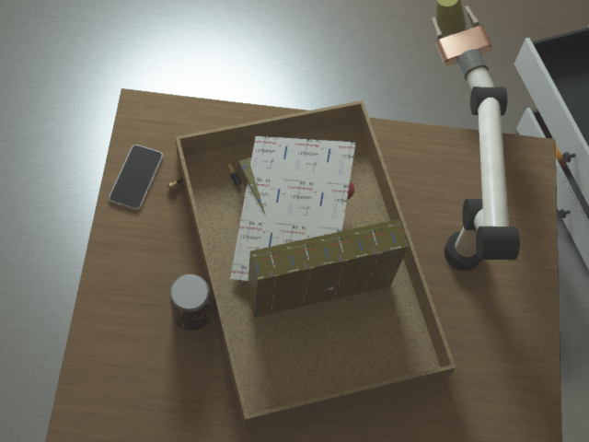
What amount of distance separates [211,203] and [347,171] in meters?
0.296

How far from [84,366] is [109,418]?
11.4 cm

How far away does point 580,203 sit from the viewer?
2787 millimetres

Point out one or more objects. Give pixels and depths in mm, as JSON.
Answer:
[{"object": "phone", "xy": [135, 177], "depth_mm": 2030}]

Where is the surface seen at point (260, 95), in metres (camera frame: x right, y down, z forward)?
(-0.103, -0.387, 3.035)

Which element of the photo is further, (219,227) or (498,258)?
(219,227)

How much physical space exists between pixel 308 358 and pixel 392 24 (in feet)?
5.273

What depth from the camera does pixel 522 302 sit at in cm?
196.6

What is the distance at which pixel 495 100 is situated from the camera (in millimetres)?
2016

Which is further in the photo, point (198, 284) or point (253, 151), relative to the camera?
point (253, 151)

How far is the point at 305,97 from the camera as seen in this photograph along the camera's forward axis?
304.1 cm

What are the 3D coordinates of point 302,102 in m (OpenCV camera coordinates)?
(0.024, -0.364, 3.032)

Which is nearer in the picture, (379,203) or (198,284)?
(198,284)

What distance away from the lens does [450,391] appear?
187.5 centimetres

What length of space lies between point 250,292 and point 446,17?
75.4 centimetres

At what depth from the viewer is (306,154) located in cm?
195.8

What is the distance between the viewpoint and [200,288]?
1820mm

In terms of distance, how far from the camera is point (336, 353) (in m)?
1.893
